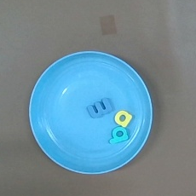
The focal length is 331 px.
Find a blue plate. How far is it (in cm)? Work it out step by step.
Position in the image: (62, 138)
Edge pixels: (29, 112), (152, 112)
Span in the image = 152 - 29 = 123 px
Physical span ≈ 19.9 cm
Depth = focal length × physical span / span in the image = 331 × 19.9 / 123 = 53.6 cm
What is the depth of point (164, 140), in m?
0.56
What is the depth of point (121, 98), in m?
0.55
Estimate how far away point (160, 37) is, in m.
0.54
